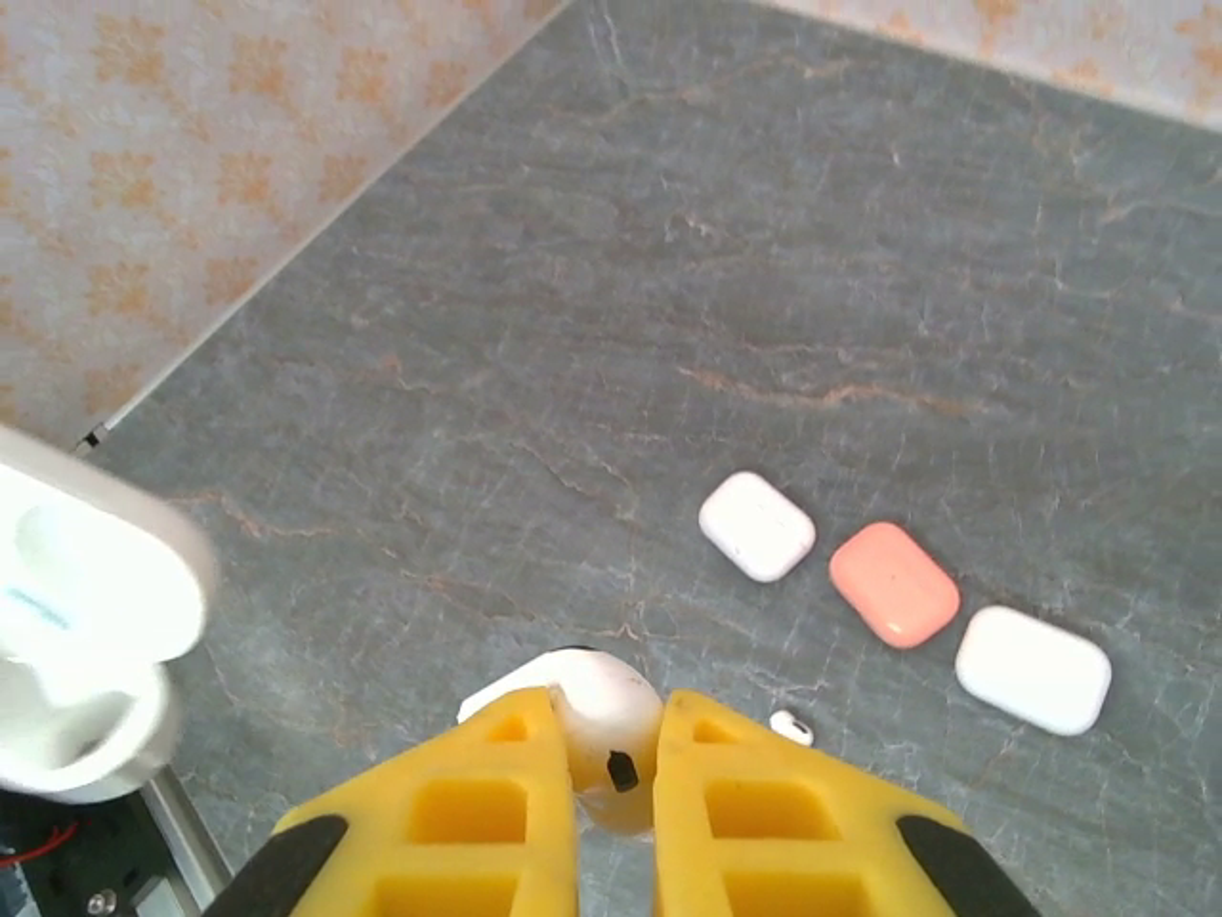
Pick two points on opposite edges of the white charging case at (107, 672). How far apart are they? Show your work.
Actual size ≈ 4.9 cm
Opposite edges: (107, 474), (107, 797)
Size in pixels = 797 - 474 = 323 px
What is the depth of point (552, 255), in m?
0.55
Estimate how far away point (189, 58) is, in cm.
57.7
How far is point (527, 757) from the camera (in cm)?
7.4
